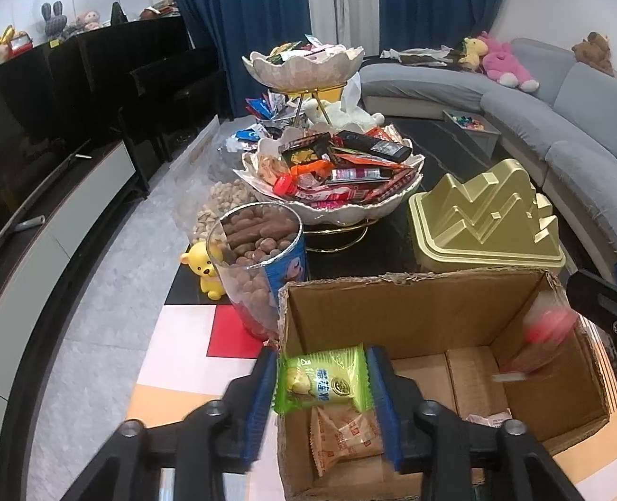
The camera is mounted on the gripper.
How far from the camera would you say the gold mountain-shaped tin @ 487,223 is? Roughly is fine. That's 27 cm.
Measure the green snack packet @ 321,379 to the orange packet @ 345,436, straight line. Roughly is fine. I'd say 16 cm.
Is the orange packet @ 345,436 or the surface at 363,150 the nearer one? The orange packet @ 345,436, it seems.
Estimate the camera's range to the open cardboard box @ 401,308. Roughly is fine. I'd estimate 23 cm.
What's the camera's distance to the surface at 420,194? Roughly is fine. Approximately 35 cm.
